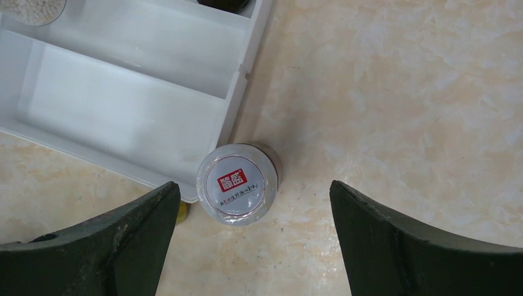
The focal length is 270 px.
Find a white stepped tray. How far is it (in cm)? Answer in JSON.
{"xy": [124, 82], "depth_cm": 30.5}
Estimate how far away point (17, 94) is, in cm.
32.0
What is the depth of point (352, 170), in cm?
27.9
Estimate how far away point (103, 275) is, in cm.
7.6
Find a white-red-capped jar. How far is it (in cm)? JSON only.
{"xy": [237, 179], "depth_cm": 19.6}
